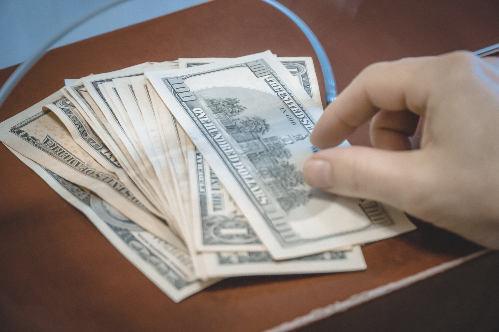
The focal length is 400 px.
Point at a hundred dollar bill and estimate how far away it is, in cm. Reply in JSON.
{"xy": [269, 155], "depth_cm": 22.8}
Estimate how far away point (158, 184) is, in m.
0.214
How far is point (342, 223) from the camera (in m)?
0.199
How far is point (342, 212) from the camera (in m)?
0.202
